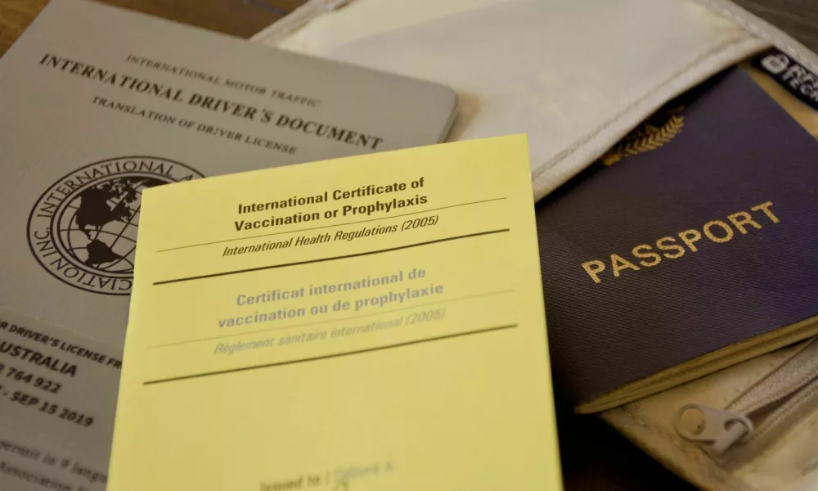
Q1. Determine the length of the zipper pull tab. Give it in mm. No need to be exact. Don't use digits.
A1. Nineteen millimetres

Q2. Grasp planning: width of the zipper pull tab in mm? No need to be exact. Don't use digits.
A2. Eleven millimetres

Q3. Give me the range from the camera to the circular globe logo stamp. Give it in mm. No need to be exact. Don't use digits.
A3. Two hundred fifty-six millimetres

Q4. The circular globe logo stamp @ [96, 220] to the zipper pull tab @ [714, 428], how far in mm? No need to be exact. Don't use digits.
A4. One hundred seventy-two millimetres

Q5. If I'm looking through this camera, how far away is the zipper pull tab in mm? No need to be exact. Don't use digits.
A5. Two hundred twenty-six millimetres

